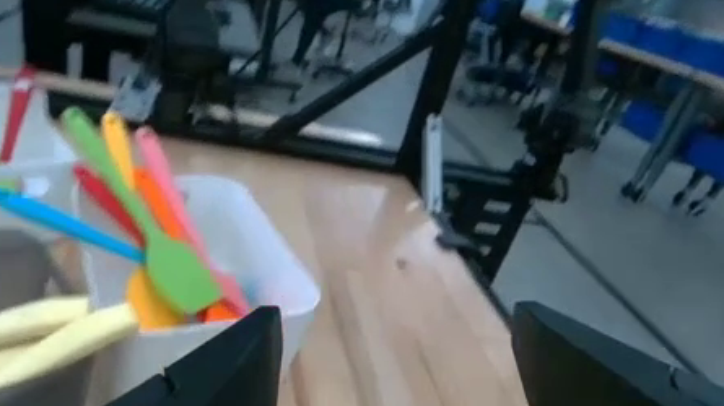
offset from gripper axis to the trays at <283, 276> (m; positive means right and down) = [-0.06, 0.12]
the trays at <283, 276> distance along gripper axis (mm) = 267
